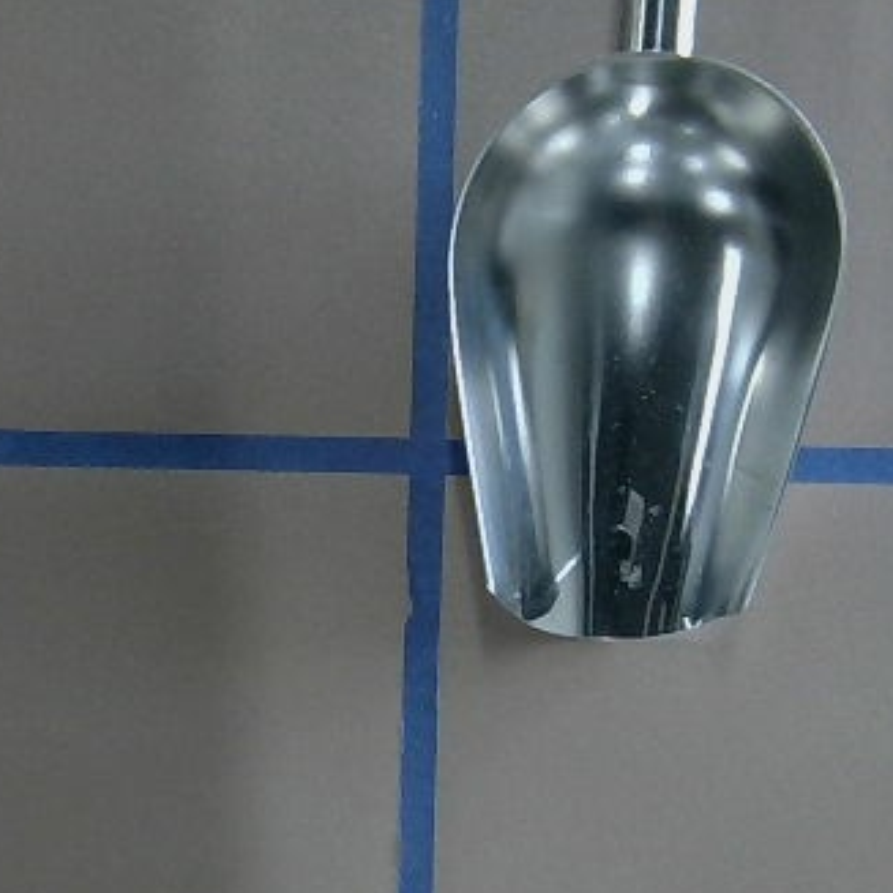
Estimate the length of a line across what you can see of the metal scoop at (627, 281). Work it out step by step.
Actual size ≈ 9.6 cm
Endpoints: (449, 281), (837, 281)
Size in pixels = 837 - 449 = 388 px
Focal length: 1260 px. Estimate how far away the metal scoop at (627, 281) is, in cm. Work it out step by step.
Distance from the camera = focal length * actual size / size in pixels = 1260 * 9.6 / 388 = 31.2 cm
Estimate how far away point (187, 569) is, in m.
0.351
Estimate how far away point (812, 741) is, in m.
0.351
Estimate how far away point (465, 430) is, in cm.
33.0
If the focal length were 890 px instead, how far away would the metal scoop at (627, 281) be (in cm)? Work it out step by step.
Distance from the camera = focal length * actual size / size in pixels = 890 * 9.6 / 388 = 22.0 cm
